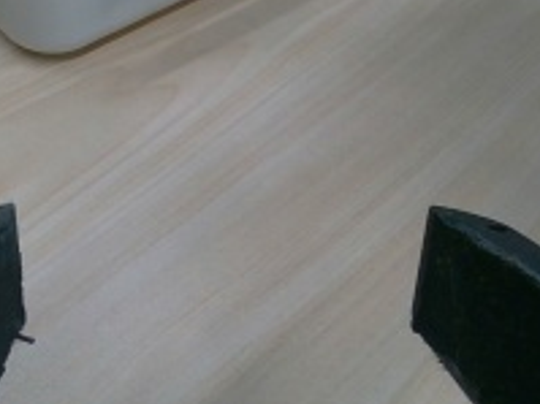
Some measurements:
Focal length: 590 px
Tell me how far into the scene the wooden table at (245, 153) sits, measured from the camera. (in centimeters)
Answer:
approximately 21.8 cm
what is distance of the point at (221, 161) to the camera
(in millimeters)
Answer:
approximately 213 mm
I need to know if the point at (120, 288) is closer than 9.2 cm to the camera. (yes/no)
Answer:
no
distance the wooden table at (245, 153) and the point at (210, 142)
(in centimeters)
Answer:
approximately 1.4 cm
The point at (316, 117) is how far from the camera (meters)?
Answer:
approximately 0.236 m
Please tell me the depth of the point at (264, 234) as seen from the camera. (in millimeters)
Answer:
approximately 199 mm
